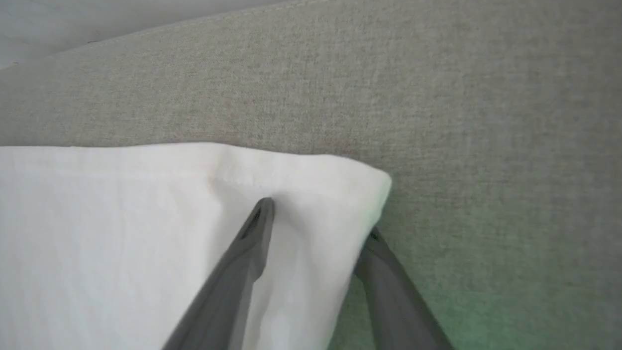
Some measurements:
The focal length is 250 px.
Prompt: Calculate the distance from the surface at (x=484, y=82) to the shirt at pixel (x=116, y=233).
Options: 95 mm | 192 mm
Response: 192 mm

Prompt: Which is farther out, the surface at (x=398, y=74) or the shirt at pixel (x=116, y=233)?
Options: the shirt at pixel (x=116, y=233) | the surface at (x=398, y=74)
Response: the shirt at pixel (x=116, y=233)

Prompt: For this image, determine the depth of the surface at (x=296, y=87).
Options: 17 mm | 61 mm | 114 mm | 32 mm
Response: 114 mm

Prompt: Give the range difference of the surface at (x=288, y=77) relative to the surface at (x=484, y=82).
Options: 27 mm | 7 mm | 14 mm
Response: 27 mm

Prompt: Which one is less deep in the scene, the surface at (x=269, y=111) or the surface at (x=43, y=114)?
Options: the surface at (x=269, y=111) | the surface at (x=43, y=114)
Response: the surface at (x=269, y=111)

